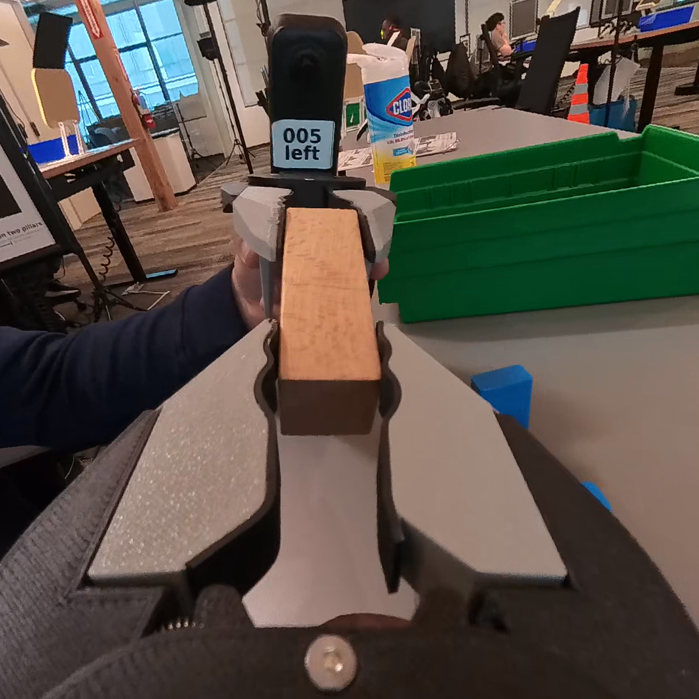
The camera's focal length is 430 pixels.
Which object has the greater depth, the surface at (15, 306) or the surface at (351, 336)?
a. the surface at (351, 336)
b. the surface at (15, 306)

b

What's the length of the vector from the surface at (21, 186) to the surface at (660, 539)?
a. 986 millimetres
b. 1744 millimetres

a

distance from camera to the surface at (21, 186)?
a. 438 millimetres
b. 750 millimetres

b

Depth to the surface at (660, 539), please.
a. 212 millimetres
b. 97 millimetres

a

